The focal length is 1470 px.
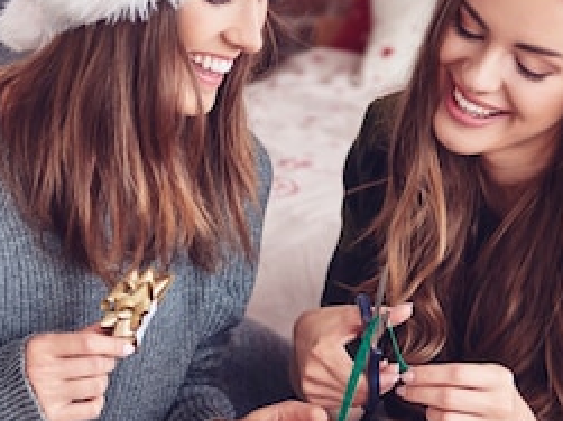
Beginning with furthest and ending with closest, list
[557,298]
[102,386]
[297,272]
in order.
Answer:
[297,272], [557,298], [102,386]

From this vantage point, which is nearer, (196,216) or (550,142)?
(196,216)

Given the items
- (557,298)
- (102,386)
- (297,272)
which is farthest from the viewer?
(297,272)

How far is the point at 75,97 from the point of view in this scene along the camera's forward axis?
1.35 m

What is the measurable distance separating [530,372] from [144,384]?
0.45 meters

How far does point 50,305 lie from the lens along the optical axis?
55.5 inches

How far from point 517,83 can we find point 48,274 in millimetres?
541

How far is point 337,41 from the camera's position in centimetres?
388

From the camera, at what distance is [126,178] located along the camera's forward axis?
1367 mm

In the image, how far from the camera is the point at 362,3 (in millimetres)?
3919

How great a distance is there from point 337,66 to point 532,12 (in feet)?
6.55

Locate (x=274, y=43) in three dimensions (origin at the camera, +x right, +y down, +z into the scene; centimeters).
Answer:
(-1, -17, 152)

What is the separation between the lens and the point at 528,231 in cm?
167

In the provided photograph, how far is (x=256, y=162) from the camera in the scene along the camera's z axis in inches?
62.1

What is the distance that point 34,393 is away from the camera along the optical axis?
4.10ft

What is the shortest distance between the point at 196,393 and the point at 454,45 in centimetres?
47

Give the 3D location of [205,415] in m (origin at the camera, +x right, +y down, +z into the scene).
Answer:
(-0.08, 0.21, 1.51)

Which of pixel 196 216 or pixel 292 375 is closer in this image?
pixel 196 216

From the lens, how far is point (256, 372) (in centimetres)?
184

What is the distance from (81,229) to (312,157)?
1.26 m

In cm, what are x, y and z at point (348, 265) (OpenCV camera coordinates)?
(8, 7, 178)

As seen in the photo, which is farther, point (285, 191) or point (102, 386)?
point (285, 191)

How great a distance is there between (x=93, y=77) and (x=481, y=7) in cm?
47
